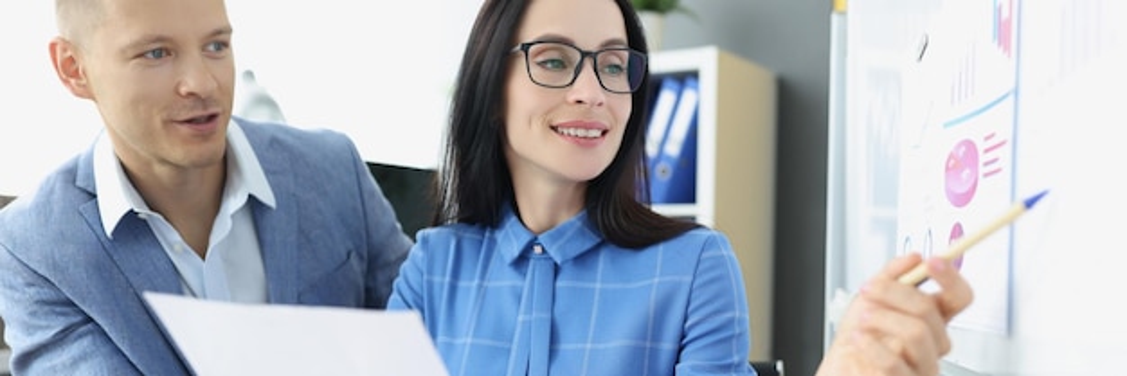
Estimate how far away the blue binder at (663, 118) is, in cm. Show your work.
Opposite edges: (677, 79), (649, 167)
Physical size ≈ 23.3 cm
Size in pixels = √((677 - 649)² + (167 - 79)²) = 92 px
Focal length ≈ 1060 px
Depth = focal length × physical size / size in pixels = 1060 × 23.3 / 92 = 268.5 cm
